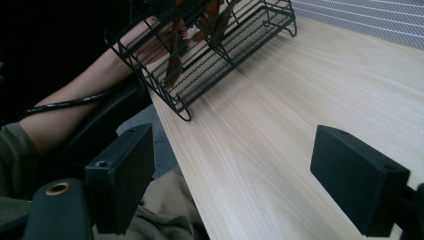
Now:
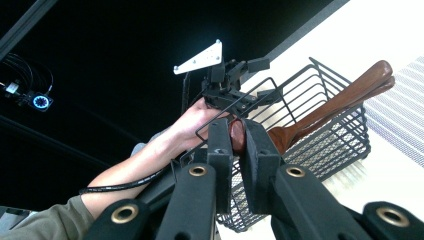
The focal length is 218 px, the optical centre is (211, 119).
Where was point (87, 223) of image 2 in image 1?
[25, 147]
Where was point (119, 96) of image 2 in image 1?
hidden
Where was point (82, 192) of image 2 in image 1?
[21, 116]
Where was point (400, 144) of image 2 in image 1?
[322, 19]
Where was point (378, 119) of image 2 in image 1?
[306, 9]
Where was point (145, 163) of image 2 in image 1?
[90, 79]
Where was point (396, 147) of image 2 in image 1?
[319, 22]
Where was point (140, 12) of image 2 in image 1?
out of view
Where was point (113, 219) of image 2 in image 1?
on the gripper
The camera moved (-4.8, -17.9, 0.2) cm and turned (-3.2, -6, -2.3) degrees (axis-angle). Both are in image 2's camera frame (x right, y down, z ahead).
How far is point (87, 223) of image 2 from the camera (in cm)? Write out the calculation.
In image 1: (25, 147)
Lens distortion: small
With the camera's turn undone = (25, 147) rotated by (3.2, 6, 2.3) degrees = (61, 127)
Shift in y = 127 − 223 = -96 px
Pixels from centre = 127 − 119 = 8 px
Depth = (focal length × move down − pixels from centre × move ahead) / shift = (218 × (-17.9) − 8 × 0.2) / (-96) = (-3902.2 − 1.6) / (-96) = -3903.8 / (-96) = 40.7 cm
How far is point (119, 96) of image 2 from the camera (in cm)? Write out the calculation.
In image 1: hidden, so can't triangulate
Depth by eye ≈ 116.5 cm
